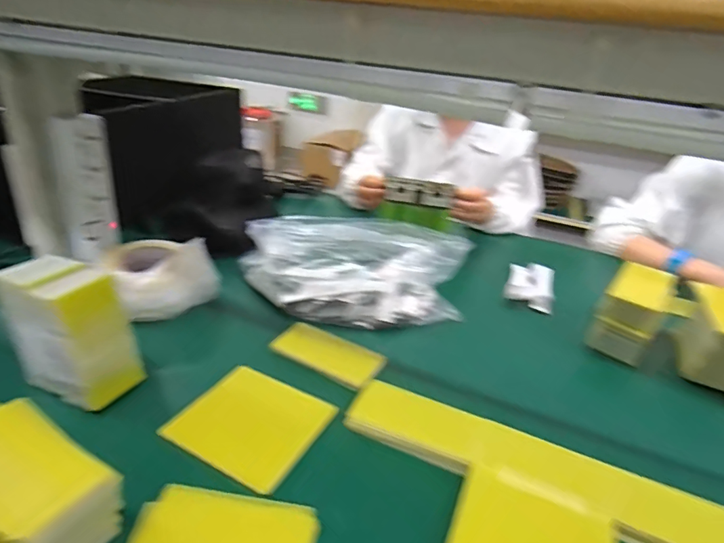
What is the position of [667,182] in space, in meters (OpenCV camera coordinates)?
(0.641, -0.187, 0.984)

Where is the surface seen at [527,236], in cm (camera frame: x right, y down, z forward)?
(39.3, -8.3, 111.1)

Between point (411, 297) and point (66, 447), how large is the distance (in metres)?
0.493

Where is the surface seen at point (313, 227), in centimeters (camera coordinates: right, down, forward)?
(-8.1, -7.4, 79.5)

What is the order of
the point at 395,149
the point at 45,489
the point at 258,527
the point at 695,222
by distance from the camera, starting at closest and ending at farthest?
the point at 45,489, the point at 258,527, the point at 695,222, the point at 395,149

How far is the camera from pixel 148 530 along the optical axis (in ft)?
1.341

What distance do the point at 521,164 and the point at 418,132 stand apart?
10.73 inches

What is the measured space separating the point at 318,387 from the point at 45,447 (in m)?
0.342

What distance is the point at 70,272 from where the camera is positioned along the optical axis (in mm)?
523

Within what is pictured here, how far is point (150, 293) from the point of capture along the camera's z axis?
661 millimetres

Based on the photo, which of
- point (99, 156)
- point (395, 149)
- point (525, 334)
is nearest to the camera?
point (99, 156)

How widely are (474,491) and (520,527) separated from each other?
0.166 ft

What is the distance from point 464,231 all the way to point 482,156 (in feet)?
0.649

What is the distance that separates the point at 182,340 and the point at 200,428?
226 mm

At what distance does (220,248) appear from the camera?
867mm

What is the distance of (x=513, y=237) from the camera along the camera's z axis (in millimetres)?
1113

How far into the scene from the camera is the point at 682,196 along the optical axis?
37.55 inches

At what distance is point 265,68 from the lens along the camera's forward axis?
408 mm

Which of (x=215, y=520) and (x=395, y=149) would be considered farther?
(x=395, y=149)

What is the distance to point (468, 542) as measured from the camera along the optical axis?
1.335 feet

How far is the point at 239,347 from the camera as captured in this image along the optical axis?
2.126 feet

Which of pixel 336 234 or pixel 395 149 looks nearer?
pixel 336 234

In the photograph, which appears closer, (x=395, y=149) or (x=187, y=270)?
(x=187, y=270)
